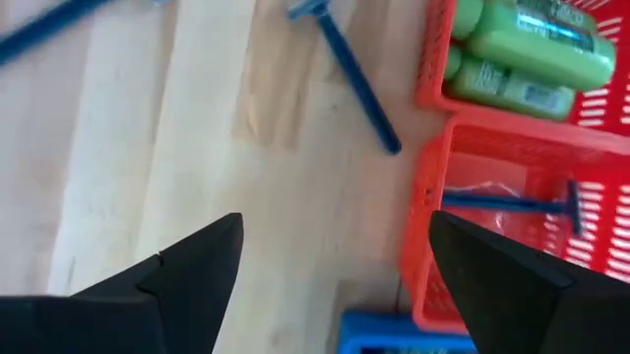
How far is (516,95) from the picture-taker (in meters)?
0.196

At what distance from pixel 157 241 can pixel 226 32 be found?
5.37 inches

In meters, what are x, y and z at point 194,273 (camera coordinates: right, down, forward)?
(-0.026, 0.022, 0.071)

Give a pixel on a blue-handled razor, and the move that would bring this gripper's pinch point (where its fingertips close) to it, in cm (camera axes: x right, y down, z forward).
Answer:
(512,205), offset (13.1, 0.2, 11.7)

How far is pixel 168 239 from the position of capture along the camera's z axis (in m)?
0.200

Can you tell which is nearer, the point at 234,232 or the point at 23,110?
the point at 234,232

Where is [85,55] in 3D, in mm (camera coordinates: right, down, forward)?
(-134, -71, 187)

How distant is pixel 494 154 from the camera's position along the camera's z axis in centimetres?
21.5

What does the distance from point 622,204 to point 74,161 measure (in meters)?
0.340

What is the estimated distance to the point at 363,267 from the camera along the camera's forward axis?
219 millimetres

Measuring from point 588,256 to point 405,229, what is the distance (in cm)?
12.5

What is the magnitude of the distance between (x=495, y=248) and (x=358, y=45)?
0.556 feet

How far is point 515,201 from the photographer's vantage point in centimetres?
22.6

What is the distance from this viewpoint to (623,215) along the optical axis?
201 millimetres

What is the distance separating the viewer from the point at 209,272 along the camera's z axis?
0.257 ft

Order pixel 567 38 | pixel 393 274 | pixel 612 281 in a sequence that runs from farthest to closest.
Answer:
pixel 393 274 > pixel 567 38 > pixel 612 281

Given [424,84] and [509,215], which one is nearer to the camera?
[424,84]

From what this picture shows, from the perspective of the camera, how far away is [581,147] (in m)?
0.176
